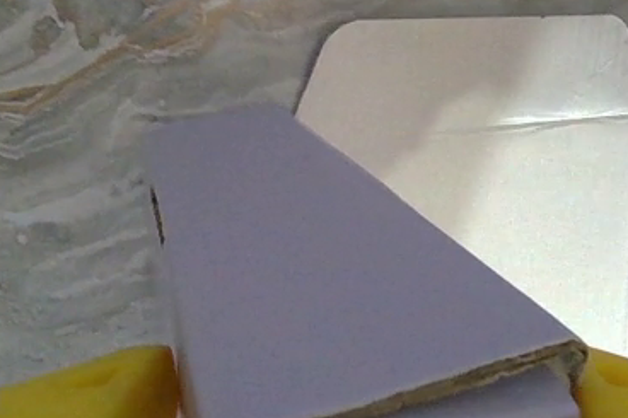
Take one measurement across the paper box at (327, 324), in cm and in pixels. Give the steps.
Actual span: about 4.5 cm
Edge pixels: (176, 324), (558, 324)
Apparent span = 558 - 176 = 382 px
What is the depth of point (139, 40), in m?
0.185
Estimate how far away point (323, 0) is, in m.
0.200
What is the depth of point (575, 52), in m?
0.233
